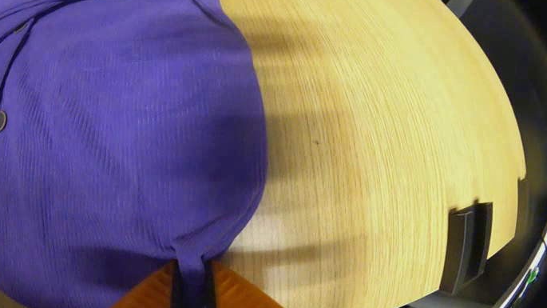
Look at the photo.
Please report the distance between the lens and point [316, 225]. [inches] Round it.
6 inches
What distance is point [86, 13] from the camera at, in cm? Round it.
14 centimetres
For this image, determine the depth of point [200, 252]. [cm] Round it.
12 centimetres
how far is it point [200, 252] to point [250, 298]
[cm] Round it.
4 centimetres
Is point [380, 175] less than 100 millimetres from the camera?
no
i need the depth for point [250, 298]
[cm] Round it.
10 centimetres
